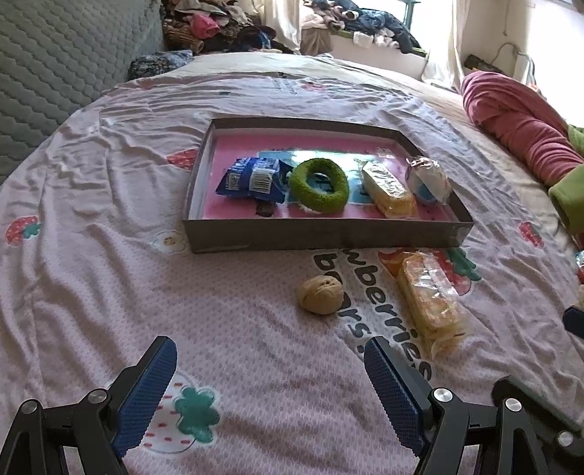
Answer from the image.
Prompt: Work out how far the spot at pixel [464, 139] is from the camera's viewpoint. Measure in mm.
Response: 529 millimeters

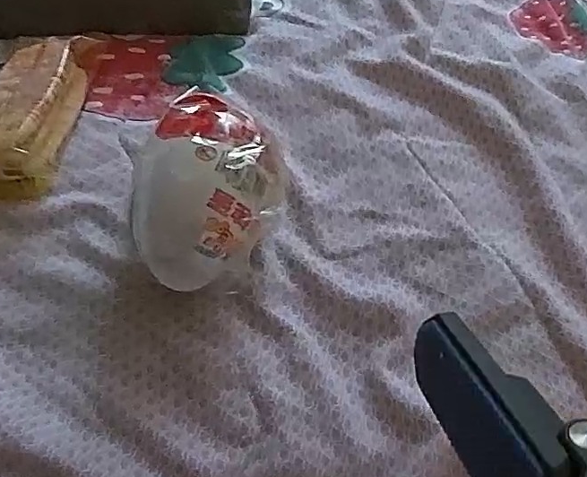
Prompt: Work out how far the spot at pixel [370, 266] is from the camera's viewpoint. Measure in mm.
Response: 211 millimeters

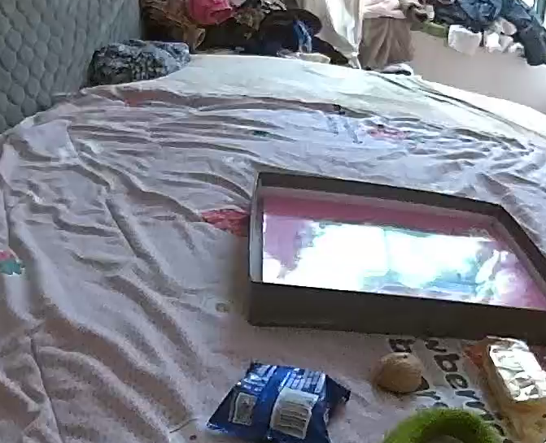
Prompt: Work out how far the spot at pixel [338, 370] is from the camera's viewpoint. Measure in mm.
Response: 337 millimeters

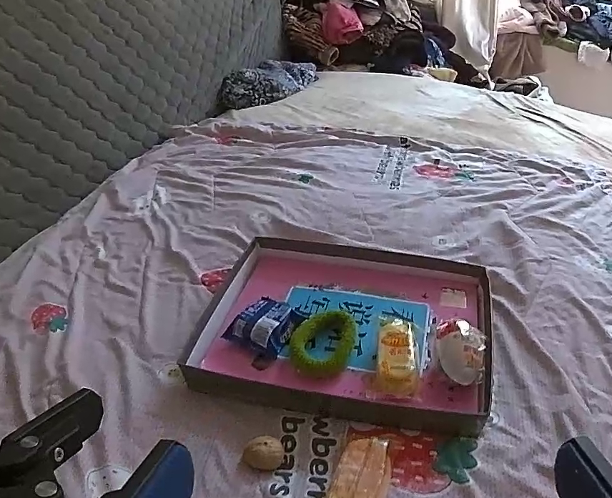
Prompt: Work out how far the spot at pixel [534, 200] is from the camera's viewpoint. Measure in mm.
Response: 699 millimeters

